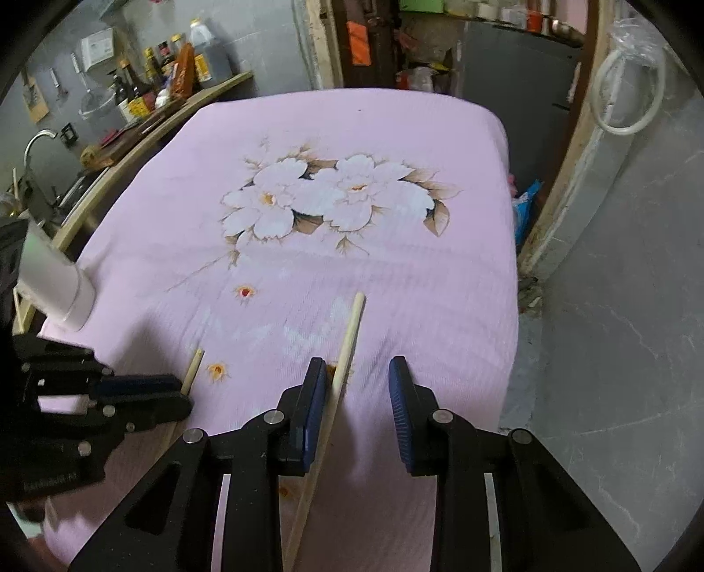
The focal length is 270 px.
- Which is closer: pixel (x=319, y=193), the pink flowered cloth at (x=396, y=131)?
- Should be pixel (x=319, y=193).
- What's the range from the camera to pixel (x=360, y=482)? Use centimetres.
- 9.9 centimetres, roughly.
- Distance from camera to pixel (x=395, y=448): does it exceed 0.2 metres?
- No
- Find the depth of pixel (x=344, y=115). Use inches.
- Pixel (x=344, y=115) sits about 10.2 inches away.
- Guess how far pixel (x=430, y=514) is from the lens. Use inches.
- It's 3.5 inches away.
